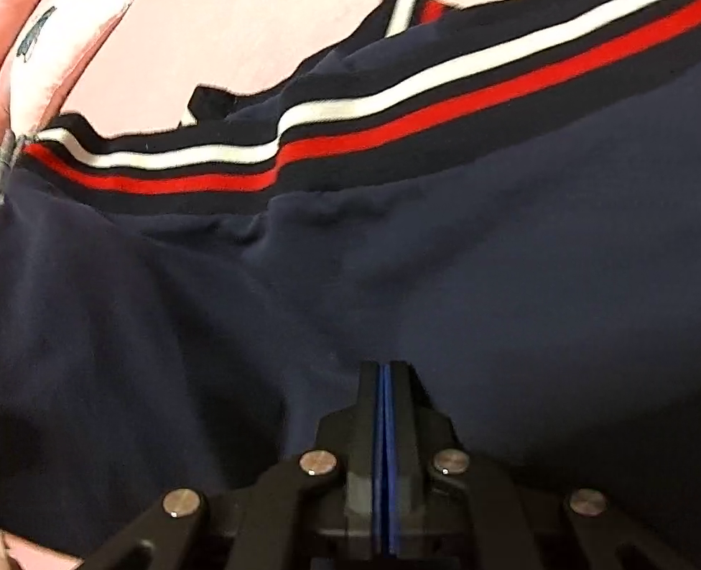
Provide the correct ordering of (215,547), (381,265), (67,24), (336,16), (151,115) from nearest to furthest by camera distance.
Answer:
1. (215,547)
2. (381,265)
3. (336,16)
4. (151,115)
5. (67,24)

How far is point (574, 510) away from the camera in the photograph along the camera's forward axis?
0.202 ft

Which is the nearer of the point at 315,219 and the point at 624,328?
the point at 624,328

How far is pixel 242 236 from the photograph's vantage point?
15.6 cm

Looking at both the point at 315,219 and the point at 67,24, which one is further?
the point at 67,24

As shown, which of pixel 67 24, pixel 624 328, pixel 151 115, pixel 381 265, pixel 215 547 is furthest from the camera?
pixel 67 24

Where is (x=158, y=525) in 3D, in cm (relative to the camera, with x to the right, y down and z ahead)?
(-3.3, 4.1, 6.1)

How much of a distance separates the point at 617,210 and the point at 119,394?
15.5cm

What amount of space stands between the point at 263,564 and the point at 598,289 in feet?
0.30

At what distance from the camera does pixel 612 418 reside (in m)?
0.09

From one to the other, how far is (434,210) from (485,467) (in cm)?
7.1

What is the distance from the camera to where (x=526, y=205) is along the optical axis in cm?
10.5

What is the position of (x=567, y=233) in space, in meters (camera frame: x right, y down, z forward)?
(0.053, -0.012, 0.099)

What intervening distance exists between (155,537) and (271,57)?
23.6 centimetres

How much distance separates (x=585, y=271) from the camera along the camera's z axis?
0.10 m

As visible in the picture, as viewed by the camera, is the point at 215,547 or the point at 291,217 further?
the point at 291,217

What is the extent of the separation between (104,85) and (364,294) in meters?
0.56

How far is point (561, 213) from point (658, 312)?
0.115 ft

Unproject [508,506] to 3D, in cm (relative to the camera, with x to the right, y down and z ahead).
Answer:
(2.5, 3.7, 6.3)

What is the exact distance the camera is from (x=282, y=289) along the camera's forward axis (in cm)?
14.4

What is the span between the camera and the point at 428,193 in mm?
121

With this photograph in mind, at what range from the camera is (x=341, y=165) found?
0.14 m

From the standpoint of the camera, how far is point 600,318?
9.1 centimetres
